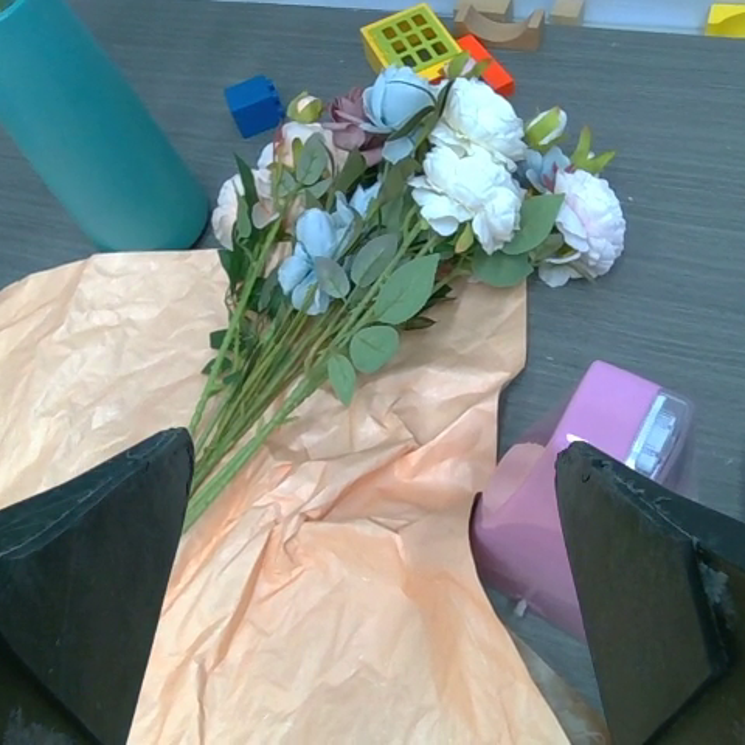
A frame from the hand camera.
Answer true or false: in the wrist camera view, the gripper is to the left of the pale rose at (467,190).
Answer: True.
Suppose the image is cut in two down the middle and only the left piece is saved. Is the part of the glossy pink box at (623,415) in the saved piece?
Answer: No.
